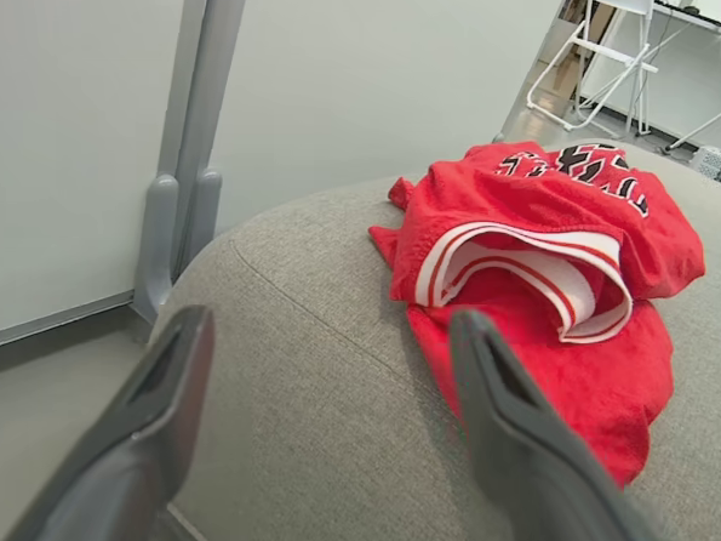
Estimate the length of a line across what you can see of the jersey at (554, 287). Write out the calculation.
Real size: about 15.8 cm
Edges: (404, 221), (669, 338)
Size in the image = sqrt((669 - 404)^2 + (338 - 221)^2) = 290 px
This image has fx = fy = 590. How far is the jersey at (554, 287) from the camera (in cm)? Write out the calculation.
Depth = focal length * real size / size in the image = 590 * 15.8 / 290 = 32.1 cm
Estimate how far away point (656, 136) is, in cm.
370.8
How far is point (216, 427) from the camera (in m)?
0.403
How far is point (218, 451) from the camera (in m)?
0.406
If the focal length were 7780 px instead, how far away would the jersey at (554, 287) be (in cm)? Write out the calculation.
Depth = focal length * real size / size in the image = 7780 * 15.8 / 290 = 423.9 cm
